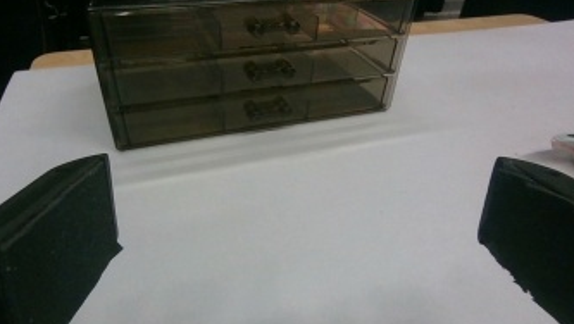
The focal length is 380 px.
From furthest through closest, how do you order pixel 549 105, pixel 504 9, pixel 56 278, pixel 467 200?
pixel 504 9 > pixel 549 105 > pixel 467 200 > pixel 56 278

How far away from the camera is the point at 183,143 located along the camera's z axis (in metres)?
0.287

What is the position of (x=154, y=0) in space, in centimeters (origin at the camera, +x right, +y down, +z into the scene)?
(-8.4, -10.2, 23.0)

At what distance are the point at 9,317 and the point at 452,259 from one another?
219 millimetres

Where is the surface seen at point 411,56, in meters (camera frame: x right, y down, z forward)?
(0.148, -0.127, 0.456)

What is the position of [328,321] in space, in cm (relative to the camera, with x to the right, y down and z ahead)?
(2.0, 7.8, 18.6)

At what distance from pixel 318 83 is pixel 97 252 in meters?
0.248

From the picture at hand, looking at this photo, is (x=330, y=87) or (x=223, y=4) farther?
(x=330, y=87)

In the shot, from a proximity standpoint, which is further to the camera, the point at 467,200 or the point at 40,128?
the point at 40,128

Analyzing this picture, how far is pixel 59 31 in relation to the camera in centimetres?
143.7

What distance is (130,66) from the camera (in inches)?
9.41

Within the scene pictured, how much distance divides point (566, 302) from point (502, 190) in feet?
0.077

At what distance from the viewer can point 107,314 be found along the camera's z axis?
0.177 m

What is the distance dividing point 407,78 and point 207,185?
0.259m

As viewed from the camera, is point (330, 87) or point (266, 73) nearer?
point (266, 73)

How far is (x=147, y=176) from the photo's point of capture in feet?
0.837

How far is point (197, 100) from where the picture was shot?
272mm

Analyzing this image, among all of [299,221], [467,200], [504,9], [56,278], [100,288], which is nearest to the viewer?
[56,278]

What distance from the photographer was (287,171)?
10.67 inches

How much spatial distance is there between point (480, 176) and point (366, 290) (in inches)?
5.56

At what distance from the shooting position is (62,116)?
30.8 cm

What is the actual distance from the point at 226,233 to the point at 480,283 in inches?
5.64

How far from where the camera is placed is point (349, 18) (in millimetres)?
277
